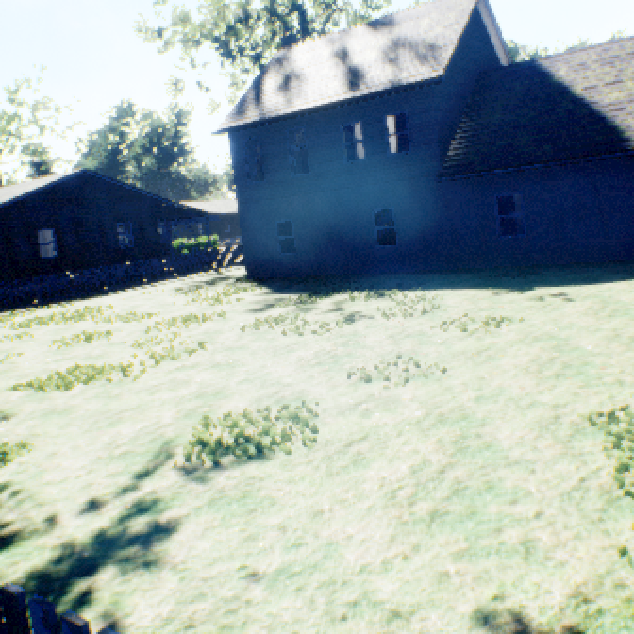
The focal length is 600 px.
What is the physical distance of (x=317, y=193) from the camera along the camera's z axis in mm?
25043

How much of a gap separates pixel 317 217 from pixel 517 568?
72.1 ft

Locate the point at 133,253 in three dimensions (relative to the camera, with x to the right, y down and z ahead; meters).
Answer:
(-11.27, -4.05, 37.33)

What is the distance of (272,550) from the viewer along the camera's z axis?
4830 mm

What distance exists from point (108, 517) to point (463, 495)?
10.5 ft

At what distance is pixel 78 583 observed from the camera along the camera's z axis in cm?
474

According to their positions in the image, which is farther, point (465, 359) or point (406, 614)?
point (465, 359)

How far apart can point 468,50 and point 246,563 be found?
2435 centimetres

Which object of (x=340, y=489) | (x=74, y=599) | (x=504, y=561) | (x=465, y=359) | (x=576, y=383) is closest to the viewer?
(x=504, y=561)

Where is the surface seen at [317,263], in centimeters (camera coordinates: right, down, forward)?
(7, -241, 2579)

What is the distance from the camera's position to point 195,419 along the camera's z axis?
8.29 metres

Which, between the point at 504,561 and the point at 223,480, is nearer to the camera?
the point at 504,561

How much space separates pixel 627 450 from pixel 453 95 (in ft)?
65.3

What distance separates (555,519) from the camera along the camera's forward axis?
15.4ft

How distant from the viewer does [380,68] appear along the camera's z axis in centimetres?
2341

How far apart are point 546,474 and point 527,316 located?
24.0 feet

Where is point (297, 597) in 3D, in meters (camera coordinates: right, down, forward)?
(-0.12, 1.85, 4.21)

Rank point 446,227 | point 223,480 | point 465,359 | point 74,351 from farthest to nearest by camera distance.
point 446,227 > point 74,351 > point 465,359 > point 223,480

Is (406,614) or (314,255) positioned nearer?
(406,614)

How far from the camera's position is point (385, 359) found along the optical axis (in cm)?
1020

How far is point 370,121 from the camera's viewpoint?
75.2ft

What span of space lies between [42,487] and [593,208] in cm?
1793

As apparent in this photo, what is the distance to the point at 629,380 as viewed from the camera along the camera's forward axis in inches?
299
